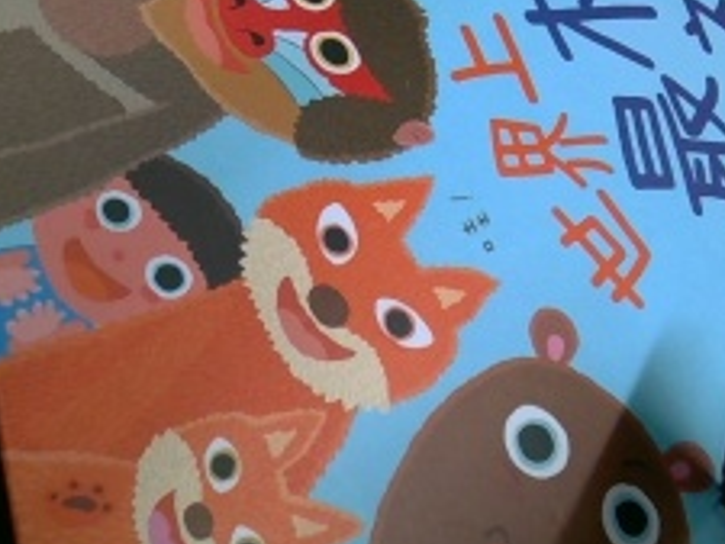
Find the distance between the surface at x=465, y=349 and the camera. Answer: 8.6 cm
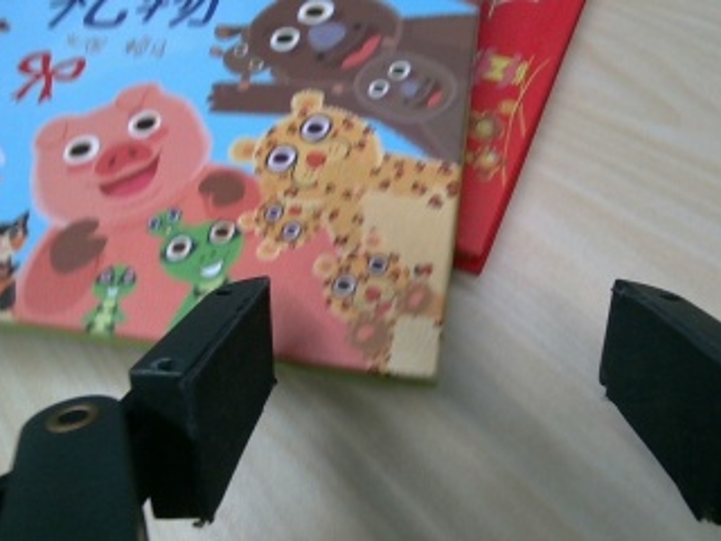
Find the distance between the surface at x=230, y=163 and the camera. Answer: 13.6 cm
